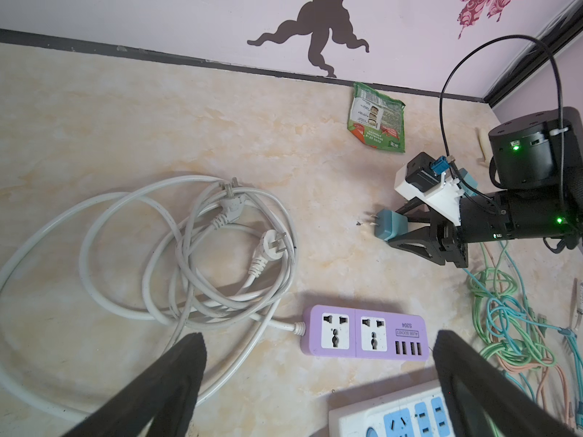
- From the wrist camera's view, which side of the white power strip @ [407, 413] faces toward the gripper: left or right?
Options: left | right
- left
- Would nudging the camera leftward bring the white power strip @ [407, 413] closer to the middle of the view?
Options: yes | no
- no
